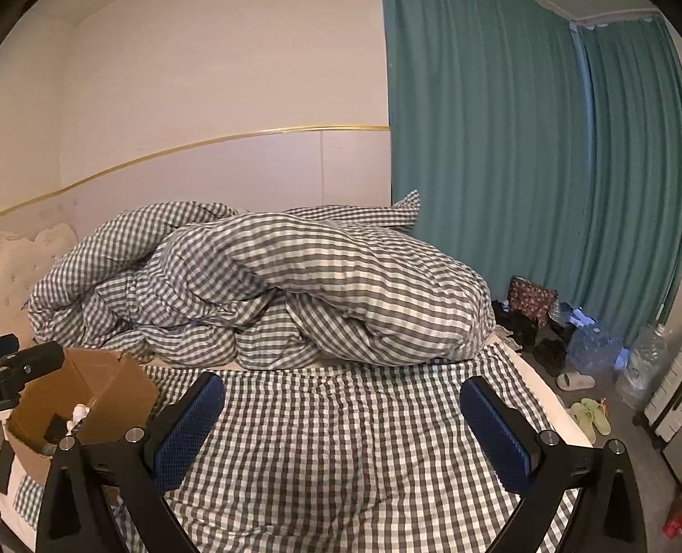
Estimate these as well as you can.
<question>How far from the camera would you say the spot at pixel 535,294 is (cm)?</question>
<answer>160 centimeters from the camera.</answer>
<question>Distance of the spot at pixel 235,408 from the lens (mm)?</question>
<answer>It's about 488 millimeters away.</answer>
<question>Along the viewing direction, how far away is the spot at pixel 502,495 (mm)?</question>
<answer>Close to 267 millimeters.</answer>
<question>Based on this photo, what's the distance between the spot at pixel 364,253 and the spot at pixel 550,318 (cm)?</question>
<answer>Roughly 187 centimeters.</answer>
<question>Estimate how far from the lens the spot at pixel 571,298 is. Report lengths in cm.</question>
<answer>177 centimeters, roughly.</answer>
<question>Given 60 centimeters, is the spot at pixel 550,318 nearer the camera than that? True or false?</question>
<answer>false</answer>
